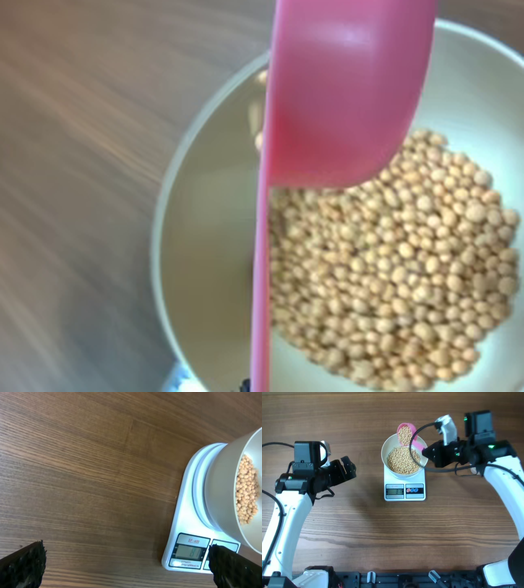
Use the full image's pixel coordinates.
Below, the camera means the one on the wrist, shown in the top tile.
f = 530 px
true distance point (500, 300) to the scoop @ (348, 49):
0.151 m
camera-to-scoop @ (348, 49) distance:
0.110 m
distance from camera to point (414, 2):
0.112 m
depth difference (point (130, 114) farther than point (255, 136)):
0.158 m
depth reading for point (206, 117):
0.241 m
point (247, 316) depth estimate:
0.253 m
